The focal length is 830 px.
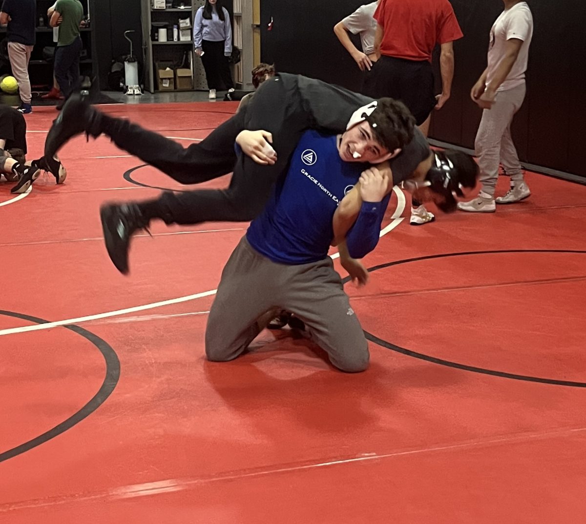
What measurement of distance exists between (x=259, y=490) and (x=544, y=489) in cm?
83

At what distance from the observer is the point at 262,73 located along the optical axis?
182 inches

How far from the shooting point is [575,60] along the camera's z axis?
23.9ft

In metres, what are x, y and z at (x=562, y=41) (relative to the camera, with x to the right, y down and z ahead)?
(2.41, -1.96, 7.43)

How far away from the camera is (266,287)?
332 cm

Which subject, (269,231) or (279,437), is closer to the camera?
(279,437)

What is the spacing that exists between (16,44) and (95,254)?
7790 millimetres

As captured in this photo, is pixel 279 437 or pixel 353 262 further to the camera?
pixel 353 262

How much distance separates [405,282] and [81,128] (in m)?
1.91

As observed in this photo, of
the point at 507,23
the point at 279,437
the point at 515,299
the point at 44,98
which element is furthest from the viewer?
the point at 44,98

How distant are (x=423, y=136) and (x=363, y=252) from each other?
0.54m

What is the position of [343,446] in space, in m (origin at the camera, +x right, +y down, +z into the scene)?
(0.16, 0.60, 2.69)

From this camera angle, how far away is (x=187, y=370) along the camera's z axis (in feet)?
10.9

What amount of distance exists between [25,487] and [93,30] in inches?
548

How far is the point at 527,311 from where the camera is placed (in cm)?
402

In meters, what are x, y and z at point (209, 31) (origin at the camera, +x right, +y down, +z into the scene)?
(-1.39, -3.84, 13.86)

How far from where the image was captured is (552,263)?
4.84 meters

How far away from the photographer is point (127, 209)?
3.03 meters

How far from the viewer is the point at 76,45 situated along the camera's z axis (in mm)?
12516

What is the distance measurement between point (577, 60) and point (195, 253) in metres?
4.14

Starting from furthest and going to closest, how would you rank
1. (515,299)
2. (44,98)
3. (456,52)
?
(44,98), (456,52), (515,299)

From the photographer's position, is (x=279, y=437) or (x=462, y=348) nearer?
(x=279, y=437)

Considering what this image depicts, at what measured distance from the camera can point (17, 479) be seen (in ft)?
8.05
